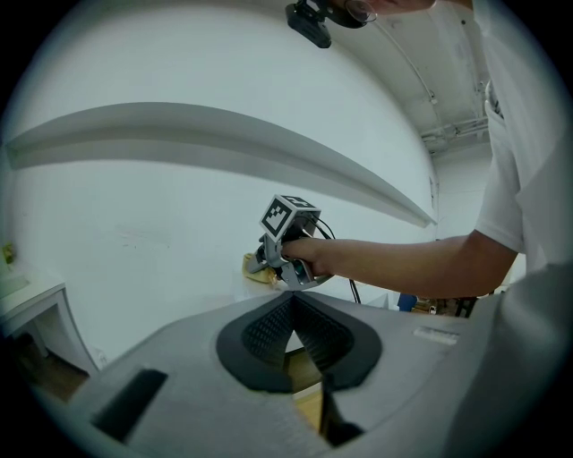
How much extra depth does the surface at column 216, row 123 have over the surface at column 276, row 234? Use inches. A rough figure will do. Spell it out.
Seven inches

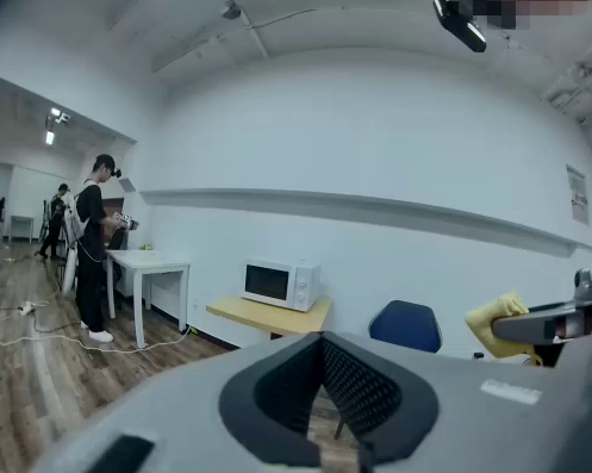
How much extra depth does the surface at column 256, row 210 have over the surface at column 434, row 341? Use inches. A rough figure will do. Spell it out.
Thirty-two inches

